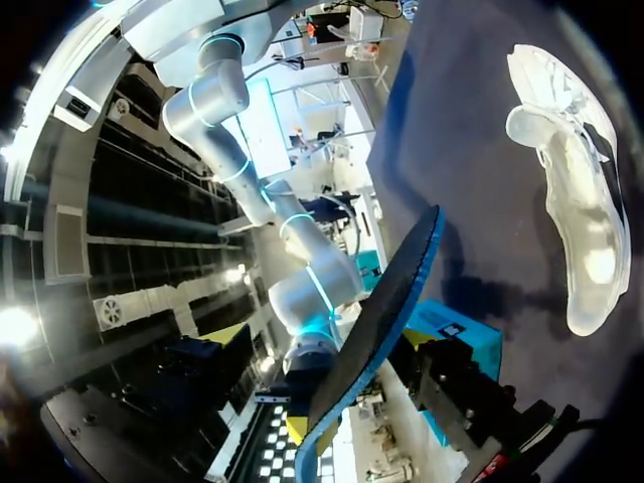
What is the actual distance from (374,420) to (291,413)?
7.396 metres

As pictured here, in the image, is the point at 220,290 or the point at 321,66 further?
the point at 220,290

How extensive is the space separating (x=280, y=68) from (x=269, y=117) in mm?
1534

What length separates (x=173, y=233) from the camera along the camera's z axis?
163.27 inches

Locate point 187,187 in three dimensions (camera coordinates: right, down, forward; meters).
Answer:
(-3.540, -1.577, 4.753)

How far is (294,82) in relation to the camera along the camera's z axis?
262.9cm

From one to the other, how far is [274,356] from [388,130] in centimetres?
793.9

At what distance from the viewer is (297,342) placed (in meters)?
0.333

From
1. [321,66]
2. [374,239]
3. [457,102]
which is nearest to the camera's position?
[457,102]

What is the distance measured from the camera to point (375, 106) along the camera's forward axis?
215.9cm

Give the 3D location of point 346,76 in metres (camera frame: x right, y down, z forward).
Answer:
(0.433, -2.755, 2.630)

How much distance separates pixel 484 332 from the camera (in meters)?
0.311

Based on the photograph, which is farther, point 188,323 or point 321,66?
point 188,323

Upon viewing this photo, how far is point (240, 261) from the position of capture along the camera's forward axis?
6.976m

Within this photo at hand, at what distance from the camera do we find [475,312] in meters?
0.376

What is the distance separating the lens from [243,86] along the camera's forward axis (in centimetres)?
30.9

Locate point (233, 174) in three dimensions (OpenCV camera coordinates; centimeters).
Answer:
(-19.8, -16.5, 44.2)

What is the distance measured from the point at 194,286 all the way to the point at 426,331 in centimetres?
544.5

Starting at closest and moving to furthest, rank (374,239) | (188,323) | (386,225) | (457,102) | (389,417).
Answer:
(457,102) < (386,225) < (374,239) < (188,323) < (389,417)

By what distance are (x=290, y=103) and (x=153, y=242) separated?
380.8 centimetres

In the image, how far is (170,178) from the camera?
4113 mm

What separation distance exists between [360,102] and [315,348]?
10.346 feet

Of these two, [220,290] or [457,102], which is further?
[220,290]
